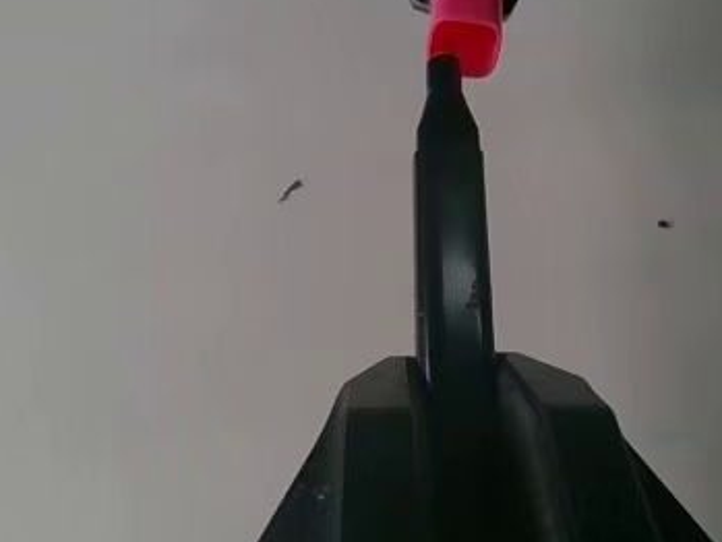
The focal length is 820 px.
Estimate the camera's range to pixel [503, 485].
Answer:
approx. 3.1 in
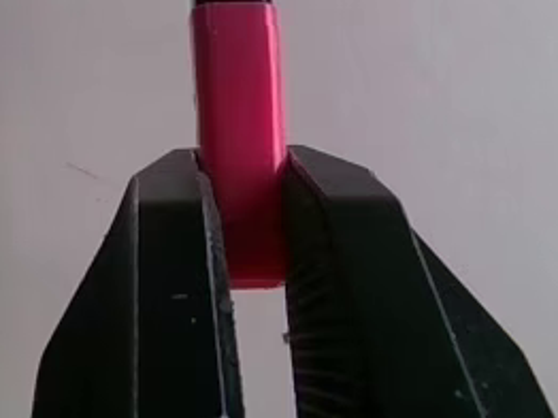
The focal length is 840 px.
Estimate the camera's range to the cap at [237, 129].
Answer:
approx. 3.7 in
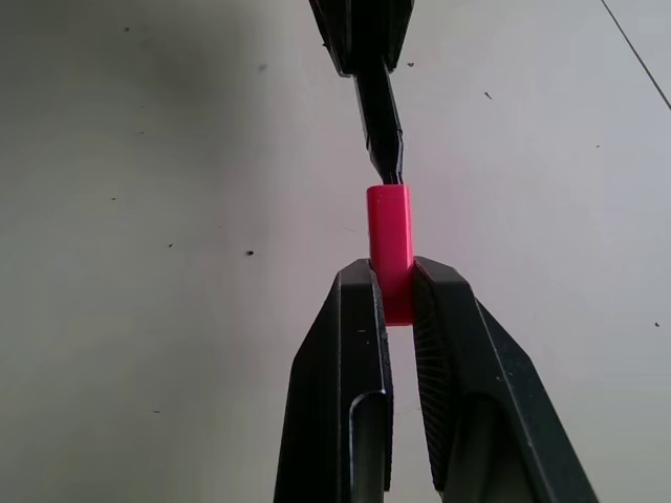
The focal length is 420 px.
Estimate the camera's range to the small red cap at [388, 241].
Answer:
approx. 3.7 in
